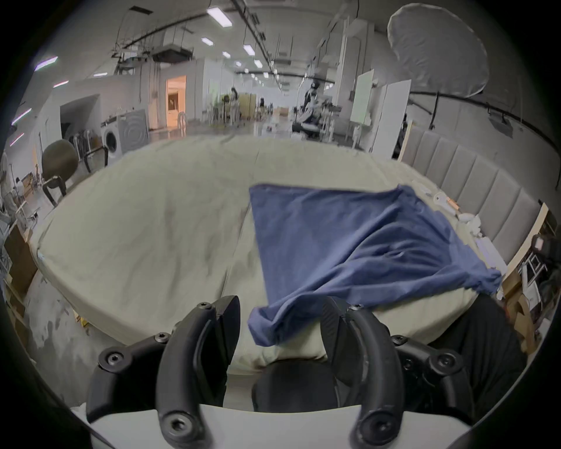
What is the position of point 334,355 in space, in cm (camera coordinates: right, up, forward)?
(3.0, -7.4, 7.3)

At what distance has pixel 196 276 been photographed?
0.187 m

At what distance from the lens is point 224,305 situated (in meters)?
0.092

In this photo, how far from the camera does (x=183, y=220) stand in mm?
268

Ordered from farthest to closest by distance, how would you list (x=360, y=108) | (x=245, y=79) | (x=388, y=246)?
1. (x=245, y=79)
2. (x=360, y=108)
3. (x=388, y=246)

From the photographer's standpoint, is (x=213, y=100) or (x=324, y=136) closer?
(x=324, y=136)

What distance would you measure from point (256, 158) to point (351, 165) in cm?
41.2

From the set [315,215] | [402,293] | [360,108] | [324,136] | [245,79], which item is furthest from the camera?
[245,79]

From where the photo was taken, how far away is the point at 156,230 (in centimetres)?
23.9

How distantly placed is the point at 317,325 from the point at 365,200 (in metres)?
0.350

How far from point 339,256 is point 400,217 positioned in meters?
0.264

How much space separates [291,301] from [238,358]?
8.0 cm

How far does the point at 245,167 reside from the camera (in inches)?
19.06

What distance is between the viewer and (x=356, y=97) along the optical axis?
3.225 metres

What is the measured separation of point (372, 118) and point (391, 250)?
13.822 feet

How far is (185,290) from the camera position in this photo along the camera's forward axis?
169mm

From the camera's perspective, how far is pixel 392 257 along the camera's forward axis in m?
0.230

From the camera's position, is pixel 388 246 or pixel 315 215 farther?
pixel 315 215

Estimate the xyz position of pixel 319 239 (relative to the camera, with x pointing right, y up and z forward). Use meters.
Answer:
(0.064, -0.024, 0.268)

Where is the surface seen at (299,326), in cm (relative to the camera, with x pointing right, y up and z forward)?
(1.9, -10.8, 15.5)

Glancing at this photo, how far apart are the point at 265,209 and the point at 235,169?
0.233 m

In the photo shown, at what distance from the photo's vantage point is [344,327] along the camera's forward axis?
0.071m

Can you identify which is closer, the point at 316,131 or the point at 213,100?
the point at 316,131
